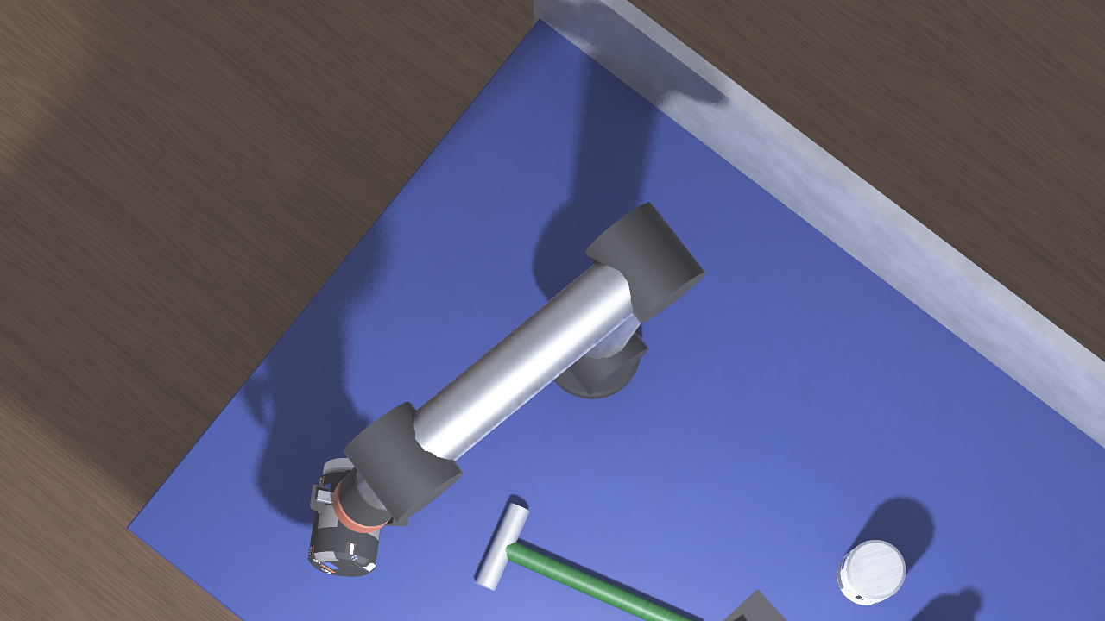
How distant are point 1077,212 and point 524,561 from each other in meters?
1.284

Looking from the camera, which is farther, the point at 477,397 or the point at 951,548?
the point at 951,548

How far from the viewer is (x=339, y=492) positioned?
11.420 ft

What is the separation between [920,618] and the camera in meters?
3.712

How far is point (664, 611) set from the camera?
3686 mm

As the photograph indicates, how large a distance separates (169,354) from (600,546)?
102.3cm

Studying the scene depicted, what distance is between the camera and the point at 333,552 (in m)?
3.517

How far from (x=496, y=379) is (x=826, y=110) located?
1.377 metres

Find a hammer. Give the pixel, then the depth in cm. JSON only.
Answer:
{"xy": [560, 572], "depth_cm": 369.1}

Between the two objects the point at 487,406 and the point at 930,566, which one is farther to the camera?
the point at 930,566

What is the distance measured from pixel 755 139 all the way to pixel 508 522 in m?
0.577

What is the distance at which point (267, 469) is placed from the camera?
3733 millimetres

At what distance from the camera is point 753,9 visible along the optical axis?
4.582 meters

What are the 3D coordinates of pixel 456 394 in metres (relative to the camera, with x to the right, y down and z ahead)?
(-0.110, 0.096, 3.337)

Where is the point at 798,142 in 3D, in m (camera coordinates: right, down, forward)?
(0.297, -0.202, 3.521)

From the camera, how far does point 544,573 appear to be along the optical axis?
3696mm

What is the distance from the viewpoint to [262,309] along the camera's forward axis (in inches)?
176.86

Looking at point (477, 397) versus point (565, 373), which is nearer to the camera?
point (477, 397)
